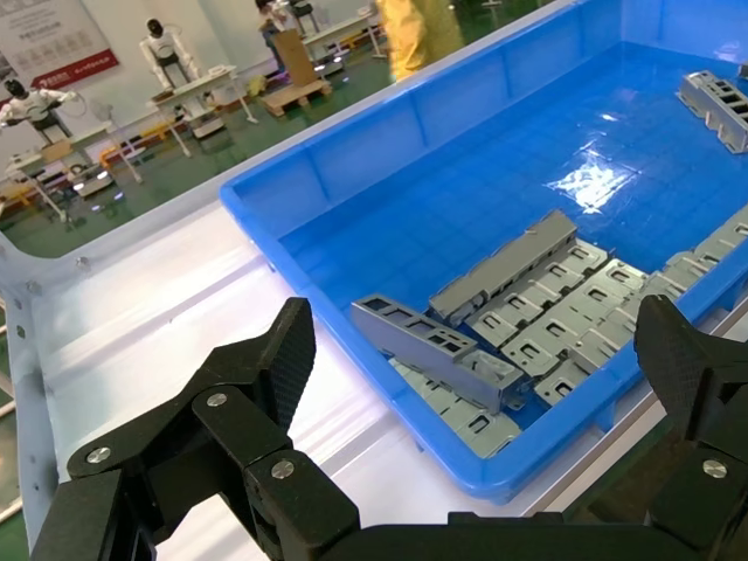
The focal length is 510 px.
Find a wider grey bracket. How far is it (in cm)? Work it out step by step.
Location: (713, 98)
Edges: (710, 129), (743, 96)
Size in pixels = √((743 - 710)² + (129 - 96)²) = 47 px
True size ≈ 4.1 cm
Depth = focal length · true size / size in pixels = 510 · 4.1 / 47 = 44.5 cm
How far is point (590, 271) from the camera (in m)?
0.367
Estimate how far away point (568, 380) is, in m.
0.305
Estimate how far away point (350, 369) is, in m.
0.367
